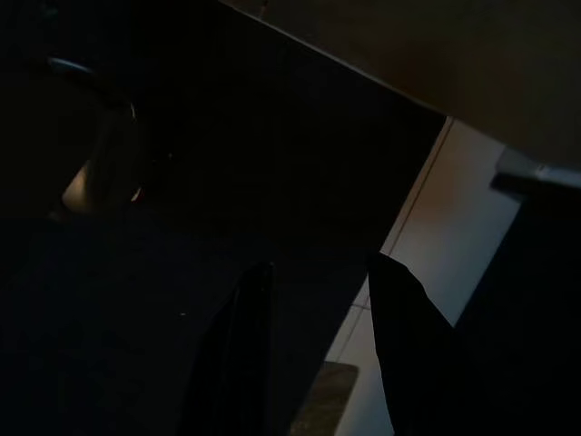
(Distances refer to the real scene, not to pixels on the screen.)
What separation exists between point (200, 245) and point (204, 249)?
0.010 metres

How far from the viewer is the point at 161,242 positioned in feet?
2.112

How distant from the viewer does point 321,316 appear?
75.7 centimetres

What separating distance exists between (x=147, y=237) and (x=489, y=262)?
0.719 meters

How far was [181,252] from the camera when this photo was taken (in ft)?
2.162

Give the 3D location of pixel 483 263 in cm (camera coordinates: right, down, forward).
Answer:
(43.2, 11.6, 81.9)

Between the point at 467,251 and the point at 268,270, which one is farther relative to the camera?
the point at 467,251

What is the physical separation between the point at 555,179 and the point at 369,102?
0.301m

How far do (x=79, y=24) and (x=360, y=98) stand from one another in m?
0.439

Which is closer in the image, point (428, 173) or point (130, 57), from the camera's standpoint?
point (130, 57)

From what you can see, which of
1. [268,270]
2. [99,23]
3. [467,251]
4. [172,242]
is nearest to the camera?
[268,270]

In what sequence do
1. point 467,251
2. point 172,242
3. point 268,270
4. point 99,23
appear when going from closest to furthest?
point 268,270, point 99,23, point 172,242, point 467,251

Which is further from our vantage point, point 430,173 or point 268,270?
point 430,173

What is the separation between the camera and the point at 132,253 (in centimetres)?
64.1

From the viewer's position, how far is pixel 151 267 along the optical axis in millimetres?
658

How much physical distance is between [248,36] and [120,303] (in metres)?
0.511

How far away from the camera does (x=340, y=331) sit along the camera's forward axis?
2.592 feet

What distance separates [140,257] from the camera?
2.118 ft

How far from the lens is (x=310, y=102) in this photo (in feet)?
2.034

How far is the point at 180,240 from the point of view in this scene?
65.2 cm

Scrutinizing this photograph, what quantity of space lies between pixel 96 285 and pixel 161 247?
13.5cm

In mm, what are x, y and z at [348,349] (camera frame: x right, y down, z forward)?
(128, 302, 807)

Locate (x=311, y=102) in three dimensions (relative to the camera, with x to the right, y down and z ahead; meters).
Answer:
(0.037, -0.185, 0.620)
